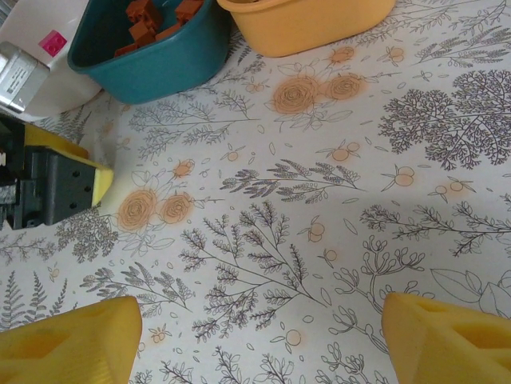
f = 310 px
What would it take, sideways and vertically, for the arm to point at the teal tray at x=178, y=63?
A) right 7.3cm / up 5.7cm
B) right 7.3cm / down 5.7cm
C) left 7.3cm / down 5.7cm
D) left 7.3cm / up 5.7cm
D) left 7.3cm / up 5.7cm
How much do I need to move up or down, in my own frame, to center the gripper on the white container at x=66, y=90?
A) down 2.7cm
B) up 2.7cm
B) up 2.7cm
Would the gripper have to move left or right to meet the white container?
A) left
B) right
A) left
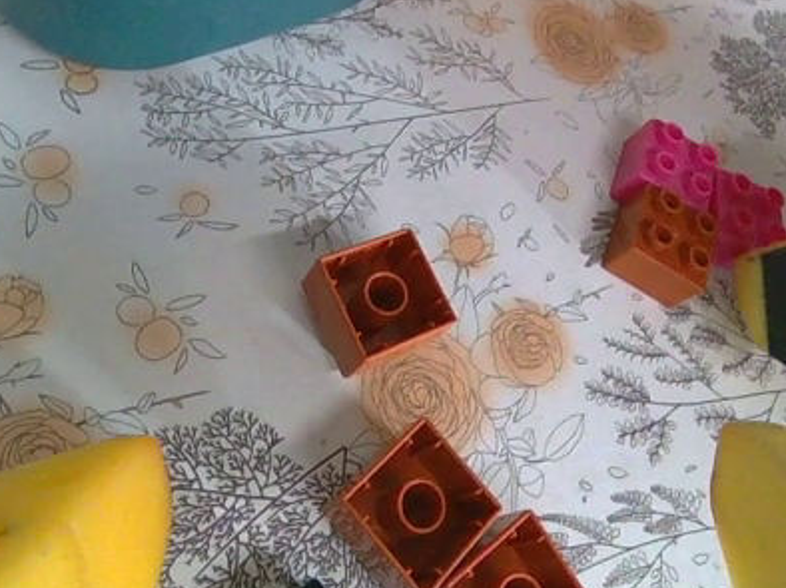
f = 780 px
Would the gripper have to move left or right to meet the pink lego at x=661, y=158?
A) right
B) left
A) right
